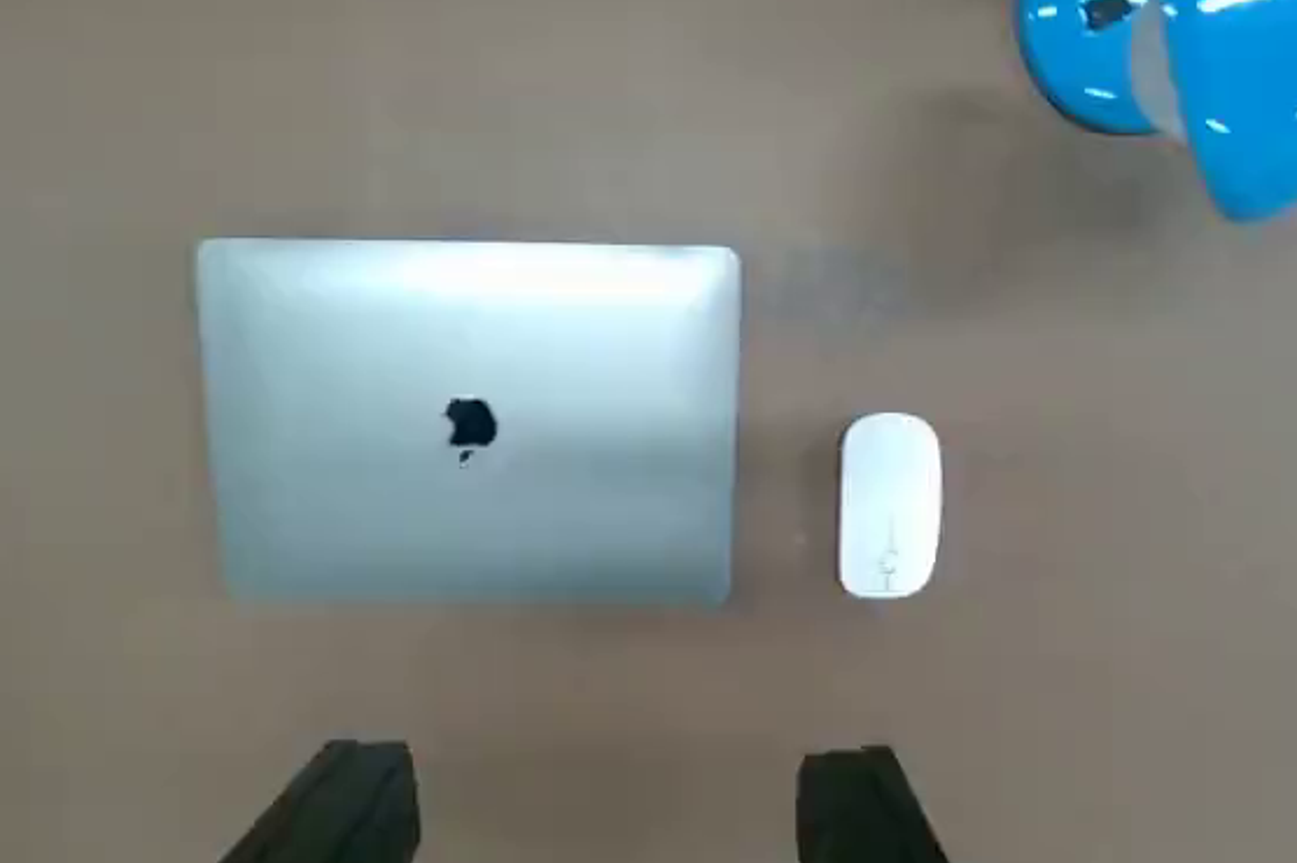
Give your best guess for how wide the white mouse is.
6.2 cm
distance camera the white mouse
53.3 cm
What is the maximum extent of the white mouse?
11.1 cm
